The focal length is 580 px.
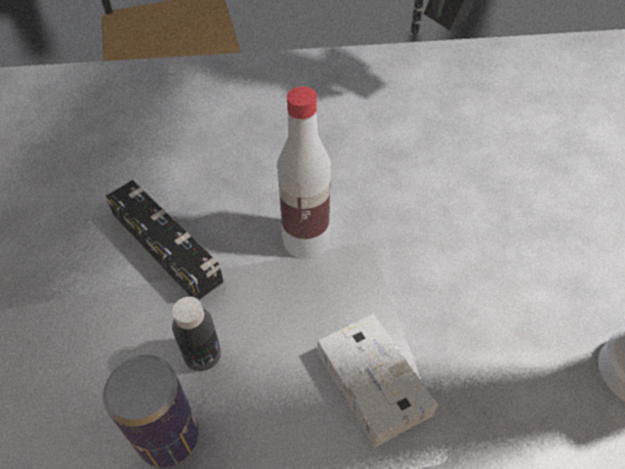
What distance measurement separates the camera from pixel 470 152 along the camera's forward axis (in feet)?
2.79

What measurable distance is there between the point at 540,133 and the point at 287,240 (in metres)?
0.43

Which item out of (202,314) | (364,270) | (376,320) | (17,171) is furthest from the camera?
(17,171)

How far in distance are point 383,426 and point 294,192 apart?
26.0cm

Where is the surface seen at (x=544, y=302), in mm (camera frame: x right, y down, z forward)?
(270, 79, 693)

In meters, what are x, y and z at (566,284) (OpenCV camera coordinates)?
(0.302, 0.060, 0.708)

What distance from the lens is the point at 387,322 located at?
676 mm

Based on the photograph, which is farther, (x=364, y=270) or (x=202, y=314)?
(x=364, y=270)

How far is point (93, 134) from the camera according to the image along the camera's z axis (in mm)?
890

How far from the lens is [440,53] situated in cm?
100.4

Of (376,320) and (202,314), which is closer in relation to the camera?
(202,314)

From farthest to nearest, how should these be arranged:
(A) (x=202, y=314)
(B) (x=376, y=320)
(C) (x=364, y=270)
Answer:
(C) (x=364, y=270) → (B) (x=376, y=320) → (A) (x=202, y=314)

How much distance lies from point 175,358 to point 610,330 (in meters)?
0.49

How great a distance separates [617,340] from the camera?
62.3 centimetres

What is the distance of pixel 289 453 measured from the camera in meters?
0.58

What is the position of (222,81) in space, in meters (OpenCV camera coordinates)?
(-0.152, -0.257, 0.967)

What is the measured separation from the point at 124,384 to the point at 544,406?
0.42 meters

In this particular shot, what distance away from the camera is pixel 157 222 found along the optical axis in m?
0.72

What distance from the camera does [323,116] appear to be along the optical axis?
906 mm

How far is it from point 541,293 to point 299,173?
1.064 ft

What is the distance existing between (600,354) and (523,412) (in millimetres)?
112

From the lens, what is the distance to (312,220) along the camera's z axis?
0.68m

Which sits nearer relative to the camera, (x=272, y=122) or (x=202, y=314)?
(x=202, y=314)
